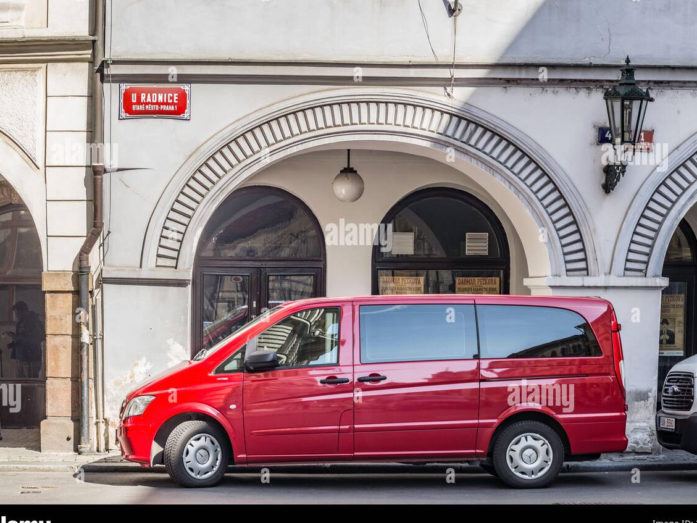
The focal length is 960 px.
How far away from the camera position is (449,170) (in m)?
13.9

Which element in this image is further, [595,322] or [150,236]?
[150,236]

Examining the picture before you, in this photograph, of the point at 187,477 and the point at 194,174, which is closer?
the point at 187,477

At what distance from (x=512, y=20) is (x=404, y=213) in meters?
3.43

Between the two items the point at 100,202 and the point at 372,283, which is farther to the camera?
the point at 372,283

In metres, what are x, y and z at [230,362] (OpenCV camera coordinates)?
(-1.11, 0.95, 9.03)

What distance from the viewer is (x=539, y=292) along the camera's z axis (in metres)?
12.3

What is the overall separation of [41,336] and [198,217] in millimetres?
3530

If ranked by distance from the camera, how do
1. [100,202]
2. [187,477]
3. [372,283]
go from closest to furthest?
[187,477] → [100,202] → [372,283]

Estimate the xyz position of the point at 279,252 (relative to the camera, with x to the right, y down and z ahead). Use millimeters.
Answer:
(-1011, -136, 14012)

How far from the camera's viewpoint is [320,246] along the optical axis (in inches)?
553

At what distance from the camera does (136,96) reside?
11.8m

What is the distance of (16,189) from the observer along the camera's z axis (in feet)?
39.5

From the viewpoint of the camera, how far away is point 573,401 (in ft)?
30.4

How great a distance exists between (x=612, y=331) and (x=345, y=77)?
4638 mm

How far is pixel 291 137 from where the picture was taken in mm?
11888

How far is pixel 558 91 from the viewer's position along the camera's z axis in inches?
468

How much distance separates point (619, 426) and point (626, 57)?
4.71 m

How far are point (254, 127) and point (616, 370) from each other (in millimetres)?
5278

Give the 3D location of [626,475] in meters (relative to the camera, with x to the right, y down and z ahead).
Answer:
(3.05, 2.35, 10.48)

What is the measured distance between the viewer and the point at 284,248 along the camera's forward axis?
1403 cm

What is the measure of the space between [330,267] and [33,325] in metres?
4.33

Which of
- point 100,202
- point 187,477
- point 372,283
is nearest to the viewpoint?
point 187,477
